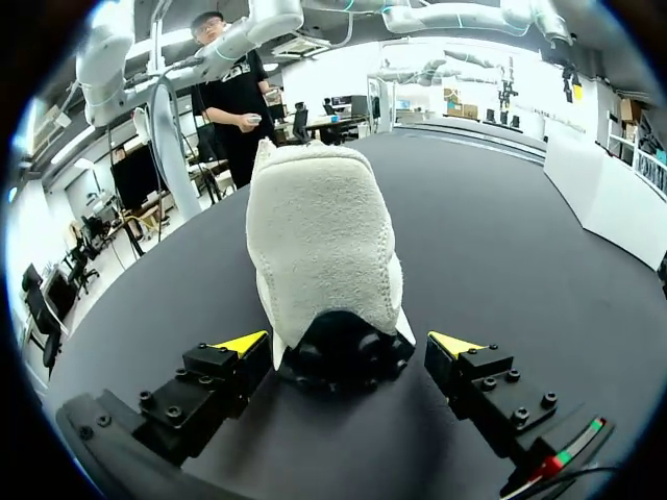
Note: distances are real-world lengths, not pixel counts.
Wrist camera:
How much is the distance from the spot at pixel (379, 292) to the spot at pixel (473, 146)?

80.2 centimeters.

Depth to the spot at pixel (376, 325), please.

10.0 centimeters.

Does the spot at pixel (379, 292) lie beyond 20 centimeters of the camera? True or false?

False.

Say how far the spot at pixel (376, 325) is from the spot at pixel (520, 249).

20.6 centimeters.

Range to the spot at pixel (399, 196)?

30.9 centimeters.

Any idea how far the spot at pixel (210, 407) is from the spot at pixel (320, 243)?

7.9 centimeters.

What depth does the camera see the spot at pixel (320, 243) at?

9.3 centimeters.

